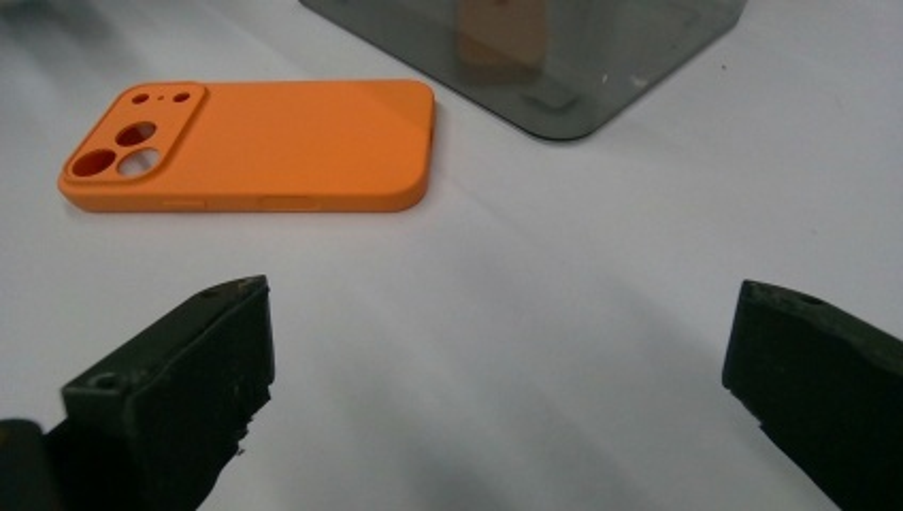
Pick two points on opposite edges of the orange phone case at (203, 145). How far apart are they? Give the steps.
Real span: about 15.1 cm
Opposite edges: (79, 145), (431, 145)
Apparent span = 431 - 79 = 352 px
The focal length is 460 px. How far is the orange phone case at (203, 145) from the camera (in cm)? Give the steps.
Distance = focal length * real span / apparent span = 460 * 15.1 / 352 = 19.7 cm
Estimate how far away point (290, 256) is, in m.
0.172
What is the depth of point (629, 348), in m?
0.144
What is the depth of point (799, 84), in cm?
21.9
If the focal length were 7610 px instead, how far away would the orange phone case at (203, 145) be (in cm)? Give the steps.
Distance = focal length * real span / apparent span = 7610 * 15.1 / 352 = 326.5 cm
